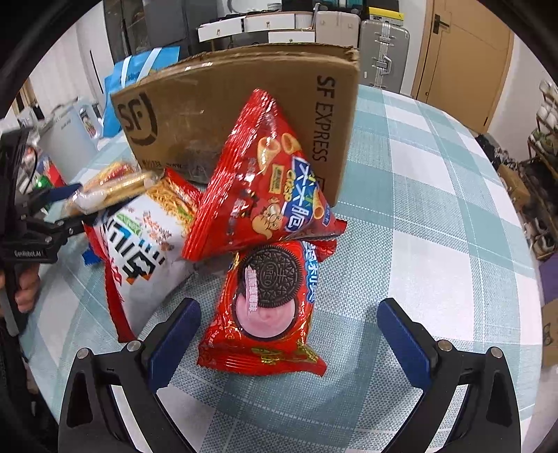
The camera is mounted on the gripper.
Q1. Work out how far the point at column 238, row 351 is from the camera's viewpoint. Use millimeters. No need to be exact. Digits only.
A1. 93

Q2. The point at column 227, row 192 or the point at column 451, row 299: which one is farther away from the camera?
A2. point at column 451, row 299

Q3. What's the camera's distance to the point at column 133, row 289 (millimeters)? No need to be exact. Digits only.
A3. 84

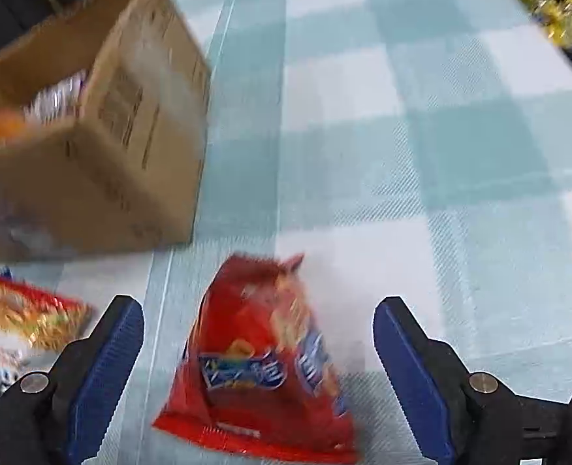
Q4. Work out how far the point at column 365, row 384 is from the camera's viewpoint. Use millimeters. No need to be exact. Digits only.
A4. 162

Q5. The point at column 435, row 12 or the point at column 318, row 162: which one is farther away from the camera?
A5. point at column 435, row 12

Q6. What's the camera's distance to the point at column 222, row 190 (millimeters)? No need to be exact. Digits only.
A6. 244

